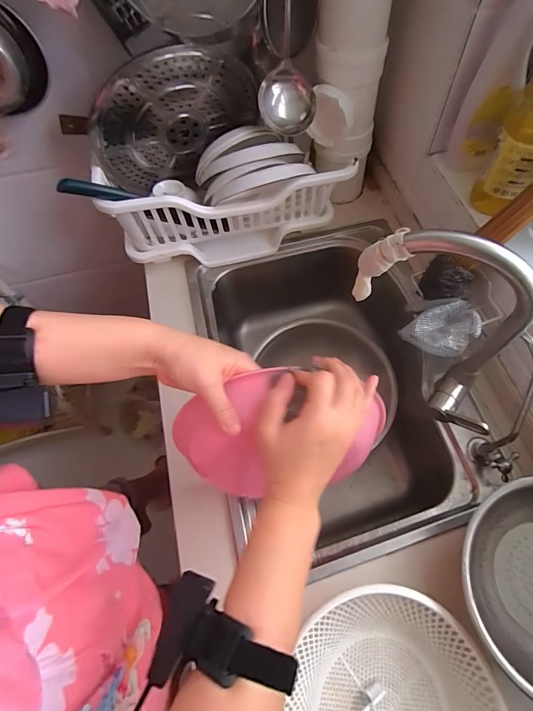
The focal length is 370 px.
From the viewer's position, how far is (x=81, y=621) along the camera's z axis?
0.412 metres

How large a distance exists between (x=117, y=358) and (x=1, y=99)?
0.435m

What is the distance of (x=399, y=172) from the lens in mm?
730

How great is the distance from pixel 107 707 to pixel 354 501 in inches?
18.56

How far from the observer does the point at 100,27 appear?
55.3cm

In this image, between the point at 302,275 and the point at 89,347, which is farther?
the point at 302,275

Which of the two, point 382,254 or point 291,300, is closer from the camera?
point 382,254

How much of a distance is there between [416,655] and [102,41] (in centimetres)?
97.5

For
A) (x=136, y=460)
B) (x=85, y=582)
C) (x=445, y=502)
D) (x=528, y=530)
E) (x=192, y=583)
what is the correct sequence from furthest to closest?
(x=136, y=460)
(x=445, y=502)
(x=528, y=530)
(x=85, y=582)
(x=192, y=583)

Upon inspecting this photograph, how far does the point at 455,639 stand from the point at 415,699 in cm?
8.6

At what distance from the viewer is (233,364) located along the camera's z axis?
1.299 ft

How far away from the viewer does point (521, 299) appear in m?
0.334

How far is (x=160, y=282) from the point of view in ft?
2.603

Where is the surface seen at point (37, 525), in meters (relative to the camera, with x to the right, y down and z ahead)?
(-0.227, 0.168, 0.442)

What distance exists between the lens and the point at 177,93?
57.0cm

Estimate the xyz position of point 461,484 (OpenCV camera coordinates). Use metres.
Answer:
(0.312, 0.195, 0.564)

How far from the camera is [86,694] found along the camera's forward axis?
15.13 inches

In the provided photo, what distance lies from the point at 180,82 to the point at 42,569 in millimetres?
642

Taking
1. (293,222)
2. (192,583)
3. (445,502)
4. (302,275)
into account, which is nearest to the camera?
(192,583)

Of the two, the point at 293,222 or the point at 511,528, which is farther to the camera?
the point at 293,222

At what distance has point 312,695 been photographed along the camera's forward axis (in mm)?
474

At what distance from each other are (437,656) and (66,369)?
539 millimetres

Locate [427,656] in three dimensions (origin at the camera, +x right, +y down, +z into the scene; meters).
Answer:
(0.207, 0.364, 0.474)
